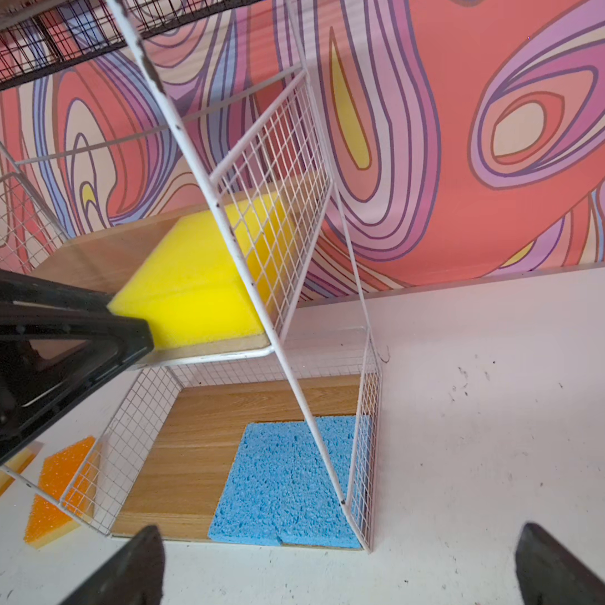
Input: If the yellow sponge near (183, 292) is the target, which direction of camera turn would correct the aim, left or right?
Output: Left
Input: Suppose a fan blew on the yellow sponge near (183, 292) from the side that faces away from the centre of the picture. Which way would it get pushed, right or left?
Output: Right
